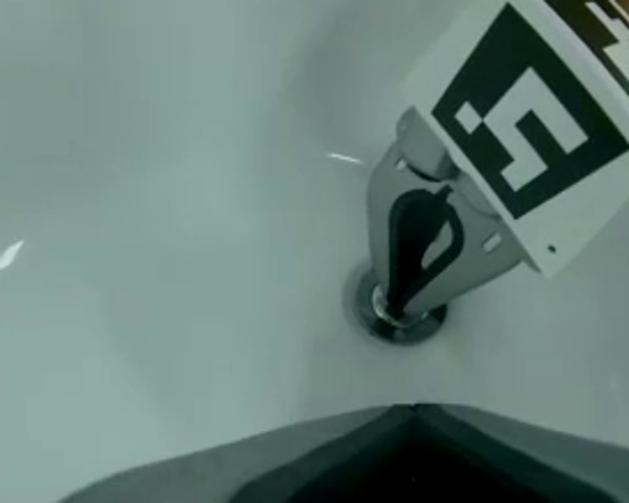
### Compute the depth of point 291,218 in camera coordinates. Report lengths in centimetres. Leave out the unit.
26.3

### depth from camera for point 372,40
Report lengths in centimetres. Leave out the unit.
23.9

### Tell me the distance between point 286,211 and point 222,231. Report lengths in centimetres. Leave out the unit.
4.9

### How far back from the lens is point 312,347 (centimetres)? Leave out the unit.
23.6

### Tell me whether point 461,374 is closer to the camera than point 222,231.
yep

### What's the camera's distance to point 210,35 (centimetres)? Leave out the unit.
22.8

